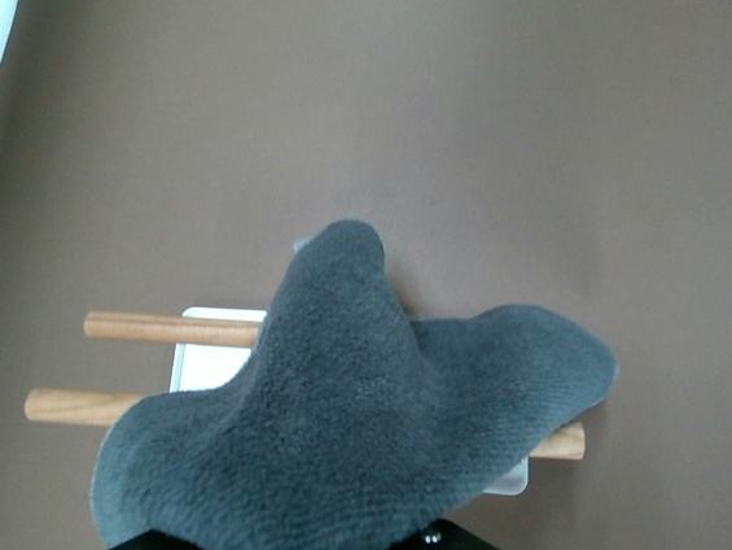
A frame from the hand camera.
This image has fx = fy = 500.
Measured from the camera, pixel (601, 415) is 308 millimetres away.
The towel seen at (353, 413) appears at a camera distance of 112 millimetres.
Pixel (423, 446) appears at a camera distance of 111 millimetres.
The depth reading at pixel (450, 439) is 117 millimetres.
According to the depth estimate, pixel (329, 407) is 112 millimetres from the camera.
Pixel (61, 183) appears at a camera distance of 407 millimetres.
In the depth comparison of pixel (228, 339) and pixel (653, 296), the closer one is pixel (228, 339).
